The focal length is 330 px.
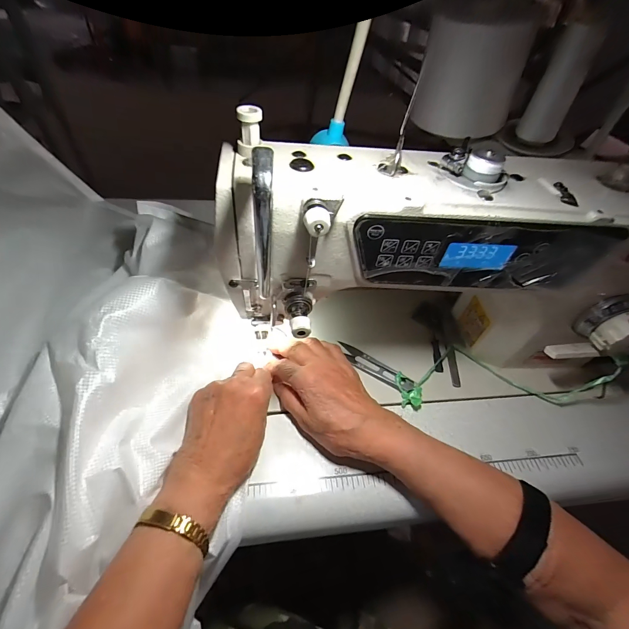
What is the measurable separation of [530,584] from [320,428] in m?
0.195

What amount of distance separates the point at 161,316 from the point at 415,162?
255mm

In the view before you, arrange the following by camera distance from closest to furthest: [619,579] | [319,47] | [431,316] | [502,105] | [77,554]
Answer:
[77,554] → [619,579] → [431,316] → [502,105] → [319,47]

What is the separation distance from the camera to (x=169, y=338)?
30.8 cm

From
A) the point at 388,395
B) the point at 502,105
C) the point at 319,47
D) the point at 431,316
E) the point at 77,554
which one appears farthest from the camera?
the point at 319,47

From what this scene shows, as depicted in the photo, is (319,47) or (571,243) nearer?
(571,243)

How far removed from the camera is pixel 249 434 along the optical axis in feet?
0.907

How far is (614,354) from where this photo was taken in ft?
1.067

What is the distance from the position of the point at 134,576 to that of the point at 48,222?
397 mm

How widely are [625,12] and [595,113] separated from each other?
14.4cm

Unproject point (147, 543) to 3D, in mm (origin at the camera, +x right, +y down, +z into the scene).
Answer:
(-111, 152, 219)

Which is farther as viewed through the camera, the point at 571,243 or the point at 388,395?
the point at 388,395

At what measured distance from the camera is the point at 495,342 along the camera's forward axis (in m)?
0.383

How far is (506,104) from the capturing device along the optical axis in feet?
1.677

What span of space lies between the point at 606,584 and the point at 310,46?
202.9 centimetres

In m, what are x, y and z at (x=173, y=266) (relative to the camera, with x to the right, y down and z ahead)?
(-0.141, -0.048, 0.330)

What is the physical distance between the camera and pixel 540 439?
0.352 metres

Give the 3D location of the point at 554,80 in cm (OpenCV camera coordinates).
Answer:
(35.6, -34.8, 48.9)

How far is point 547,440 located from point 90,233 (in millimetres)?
617

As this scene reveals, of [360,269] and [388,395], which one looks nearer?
[360,269]

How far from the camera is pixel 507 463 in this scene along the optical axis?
33.3 centimetres

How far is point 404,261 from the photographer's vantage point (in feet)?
0.836

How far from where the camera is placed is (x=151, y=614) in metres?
0.200
